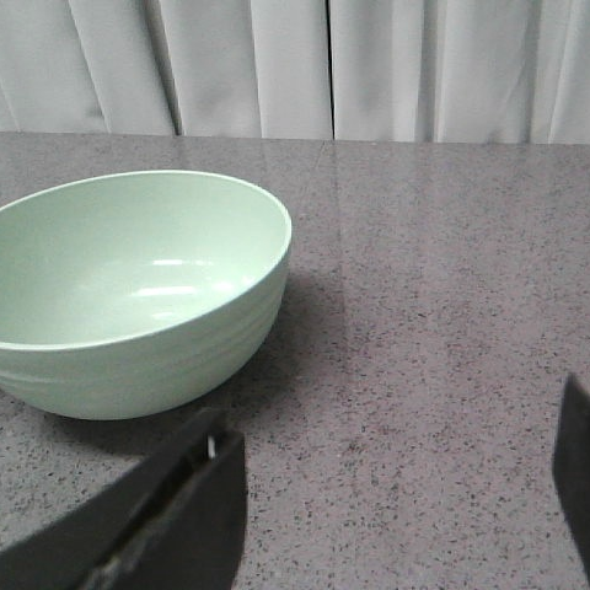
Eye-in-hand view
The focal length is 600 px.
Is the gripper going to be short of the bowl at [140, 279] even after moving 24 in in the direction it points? No.
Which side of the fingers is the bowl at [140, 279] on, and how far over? Probably 0.185 m left.
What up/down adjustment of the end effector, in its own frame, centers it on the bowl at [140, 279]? You'd move 0.085 m down.
